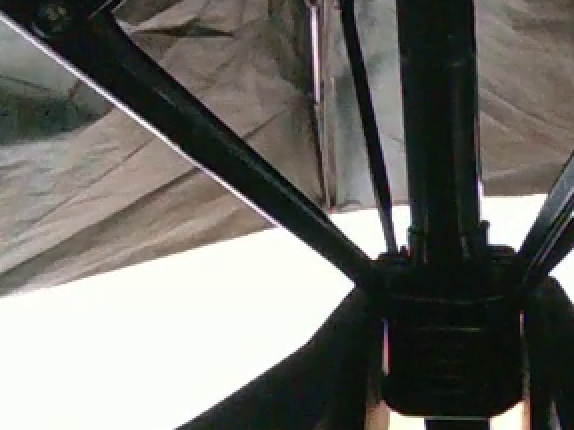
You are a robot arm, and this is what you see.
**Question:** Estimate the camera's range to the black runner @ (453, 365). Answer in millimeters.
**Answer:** About 124 millimeters from the camera.

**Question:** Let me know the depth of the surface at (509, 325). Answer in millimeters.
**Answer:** 122 millimeters from the camera.

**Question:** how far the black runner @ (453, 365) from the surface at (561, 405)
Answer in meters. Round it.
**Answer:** Straight line: 0.04 meters.

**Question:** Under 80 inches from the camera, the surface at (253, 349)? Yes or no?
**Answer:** Yes

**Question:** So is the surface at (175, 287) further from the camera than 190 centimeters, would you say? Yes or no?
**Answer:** No

